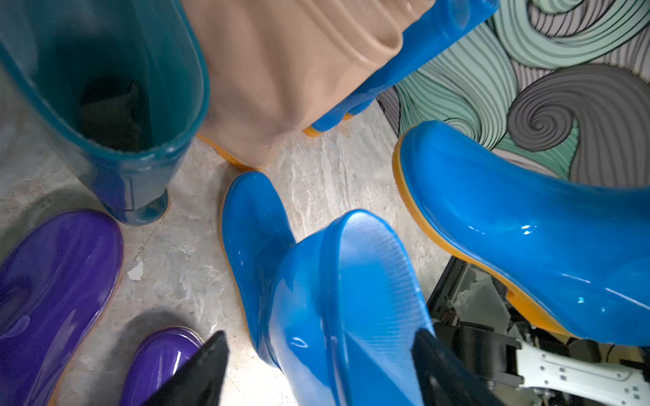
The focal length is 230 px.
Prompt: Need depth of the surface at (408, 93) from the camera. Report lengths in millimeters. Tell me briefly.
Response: Approximately 590 mm.

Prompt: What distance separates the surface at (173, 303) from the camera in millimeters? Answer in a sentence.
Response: I'd say 282 mm.

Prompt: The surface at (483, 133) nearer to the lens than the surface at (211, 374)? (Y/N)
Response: N.

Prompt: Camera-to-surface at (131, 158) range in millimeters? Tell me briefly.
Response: About 74 mm.

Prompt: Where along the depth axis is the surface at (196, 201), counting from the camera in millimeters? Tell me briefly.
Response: Around 317 mm.

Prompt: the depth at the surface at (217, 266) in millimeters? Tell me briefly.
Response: 314 mm.

